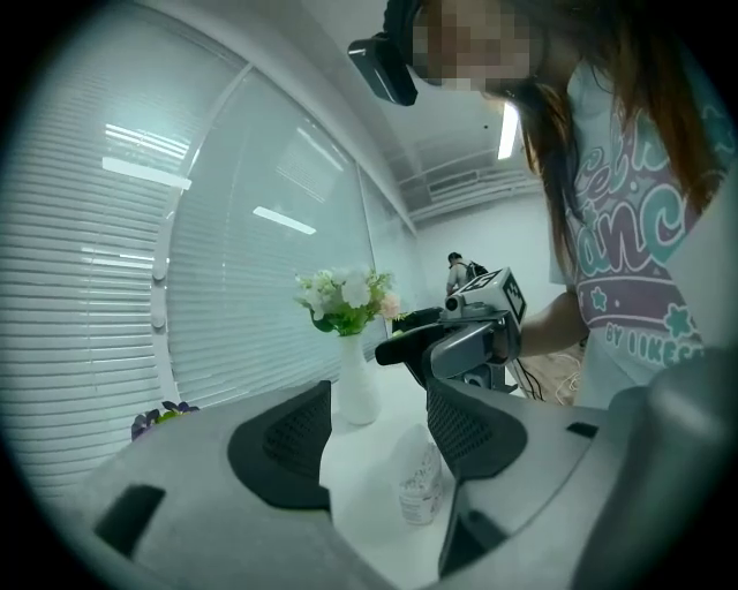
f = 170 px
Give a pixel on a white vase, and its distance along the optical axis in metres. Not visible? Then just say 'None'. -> <353, 390>, 0.34 m
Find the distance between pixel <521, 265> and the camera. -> 2.52 m
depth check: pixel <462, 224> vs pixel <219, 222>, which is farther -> Pixel <462, 224>
